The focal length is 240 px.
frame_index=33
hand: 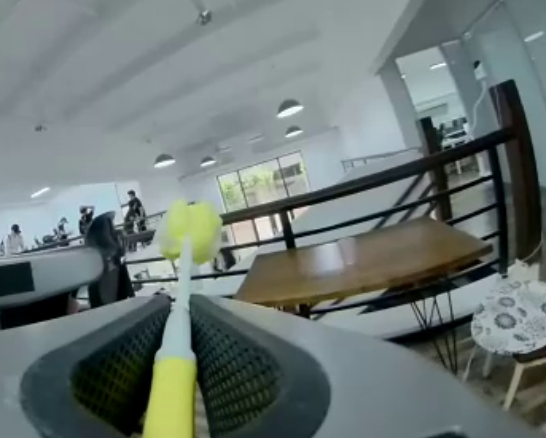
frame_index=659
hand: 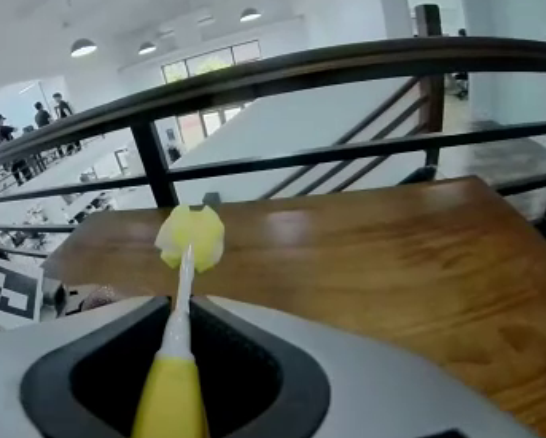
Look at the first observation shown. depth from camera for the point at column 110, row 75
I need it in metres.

It's roughly 3.07 m from the lens.

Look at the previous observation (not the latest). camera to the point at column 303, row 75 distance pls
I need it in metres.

I'd estimate 5.98 m.

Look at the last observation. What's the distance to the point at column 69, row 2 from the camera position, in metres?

Estimated at 2.29 m.

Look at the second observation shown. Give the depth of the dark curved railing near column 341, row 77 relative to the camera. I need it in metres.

Looks like 0.48 m.

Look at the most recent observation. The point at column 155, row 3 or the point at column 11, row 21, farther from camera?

The point at column 155, row 3 sits farther back.

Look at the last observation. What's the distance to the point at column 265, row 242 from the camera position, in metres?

Approximately 0.46 m.

